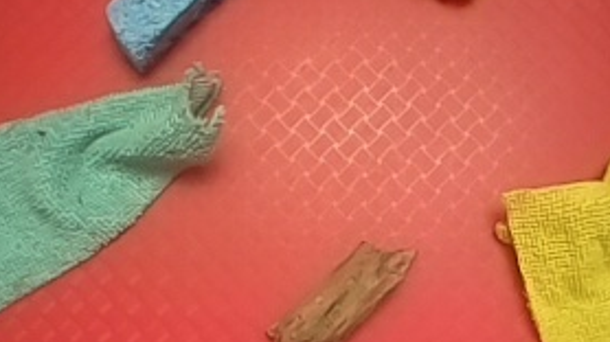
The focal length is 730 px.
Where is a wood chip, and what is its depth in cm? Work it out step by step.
Position in the image: (343, 305)
Edge pixels: (320, 281), (362, 323)
Apparent span = sqrt((362 - 320)^2 + (323 - 281)^2) = 59 px
Actual span: about 2.3 cm
Depth = focal length * actual span / apparent span = 730 * 2.3 / 59 = 28.5 cm
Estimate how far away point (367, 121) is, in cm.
30.3
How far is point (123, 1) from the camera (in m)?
0.288
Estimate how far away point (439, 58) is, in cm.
30.4
